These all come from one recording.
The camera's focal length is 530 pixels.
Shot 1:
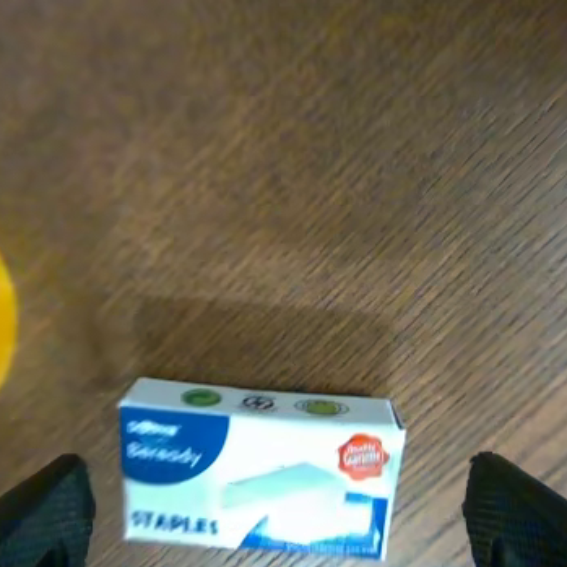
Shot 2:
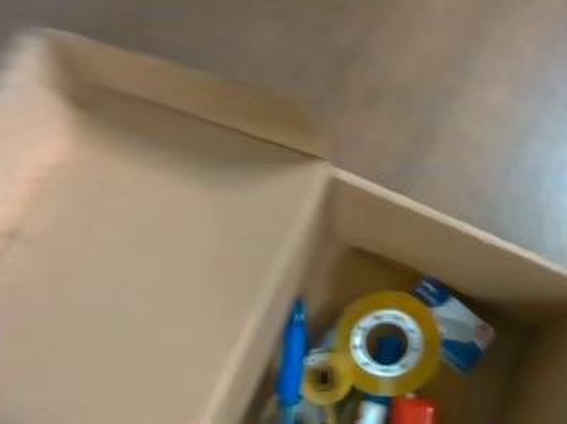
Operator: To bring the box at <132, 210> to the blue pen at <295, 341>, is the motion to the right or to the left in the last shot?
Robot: right
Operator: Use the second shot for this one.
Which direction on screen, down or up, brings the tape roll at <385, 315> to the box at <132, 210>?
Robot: up
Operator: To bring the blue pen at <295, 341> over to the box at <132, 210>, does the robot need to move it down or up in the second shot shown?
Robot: up
